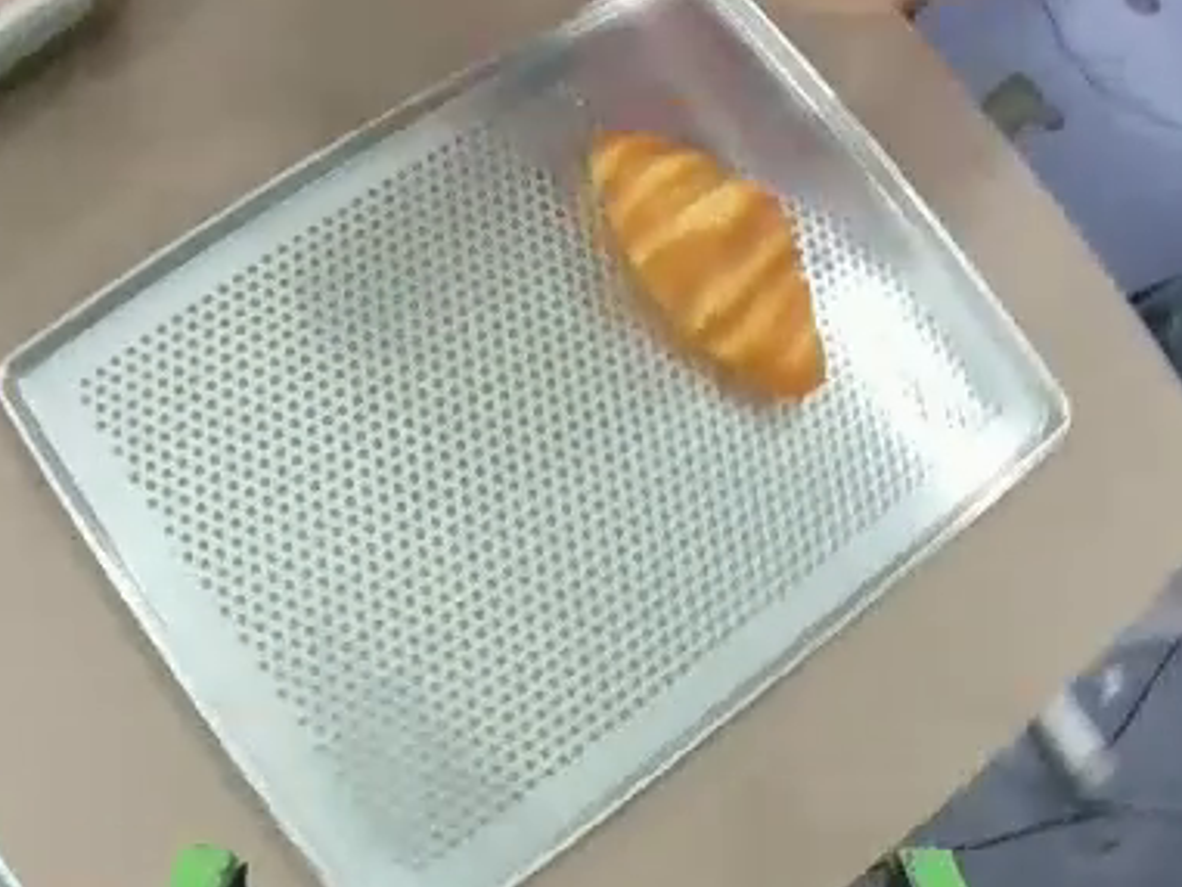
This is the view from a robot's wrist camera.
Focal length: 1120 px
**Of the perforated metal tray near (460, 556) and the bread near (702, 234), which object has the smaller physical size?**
The bread

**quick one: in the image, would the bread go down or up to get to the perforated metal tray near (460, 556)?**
Down

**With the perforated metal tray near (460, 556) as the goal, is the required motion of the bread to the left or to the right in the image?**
Left

